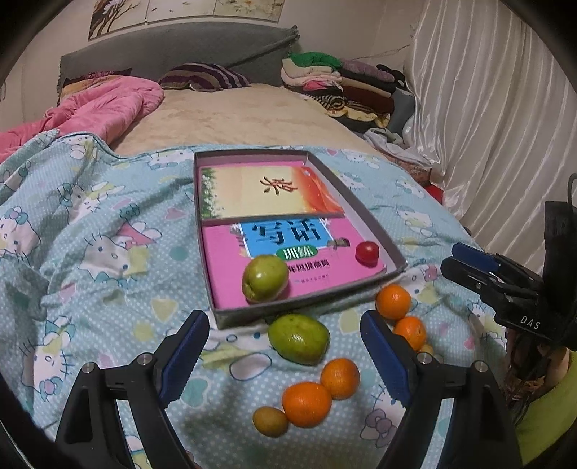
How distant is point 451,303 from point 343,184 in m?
0.250

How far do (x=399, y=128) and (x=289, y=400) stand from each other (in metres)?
1.937

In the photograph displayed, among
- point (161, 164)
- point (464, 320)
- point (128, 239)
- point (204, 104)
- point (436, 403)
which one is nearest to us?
point (436, 403)

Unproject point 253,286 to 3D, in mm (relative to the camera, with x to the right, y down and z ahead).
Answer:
(-27, 29, 183)

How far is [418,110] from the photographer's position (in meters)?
1.282

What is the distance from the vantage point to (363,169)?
18.94 inches

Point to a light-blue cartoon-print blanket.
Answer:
[90, 260]

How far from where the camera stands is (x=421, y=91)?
3.915 ft

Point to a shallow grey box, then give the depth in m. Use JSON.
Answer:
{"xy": [364, 213], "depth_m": 0.307}

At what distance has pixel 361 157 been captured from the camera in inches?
20.70

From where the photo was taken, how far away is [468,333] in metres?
0.214

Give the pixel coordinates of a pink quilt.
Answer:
(105, 105)

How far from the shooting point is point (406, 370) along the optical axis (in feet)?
0.209

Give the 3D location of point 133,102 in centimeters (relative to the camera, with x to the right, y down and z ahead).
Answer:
(-52.8, -51.7, 49.1)

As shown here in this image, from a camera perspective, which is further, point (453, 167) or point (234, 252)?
point (453, 167)

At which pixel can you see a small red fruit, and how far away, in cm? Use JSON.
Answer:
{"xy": [367, 252], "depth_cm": 25.4}

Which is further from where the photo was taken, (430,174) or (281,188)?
(430,174)

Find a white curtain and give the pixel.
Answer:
(486, 126)

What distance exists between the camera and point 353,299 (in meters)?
0.213

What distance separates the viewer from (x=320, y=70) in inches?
47.09

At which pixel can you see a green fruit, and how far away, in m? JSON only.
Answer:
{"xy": [265, 277], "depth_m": 0.186}

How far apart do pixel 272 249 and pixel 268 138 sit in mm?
387

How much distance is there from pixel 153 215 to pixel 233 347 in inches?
7.64
